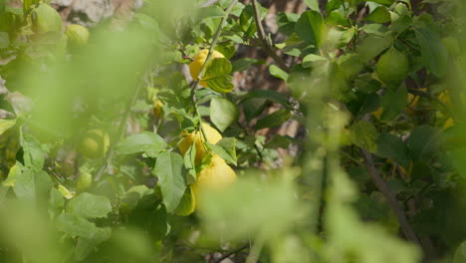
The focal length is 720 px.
distance from camera to the green leaf located at (170, 178) = 118 cm.
the point at (338, 226) vs the green lemon located at (392, 67) farther = The green lemon located at (392, 67).
depth difference (the point at (303, 84) farther than the point at (170, 177)) = 24 cm.
straight-line distance the green lemon located at (392, 67) to the green leaf located at (170, 178) = 47 cm.
estimated depth of the point at (29, 144) = 120 cm.
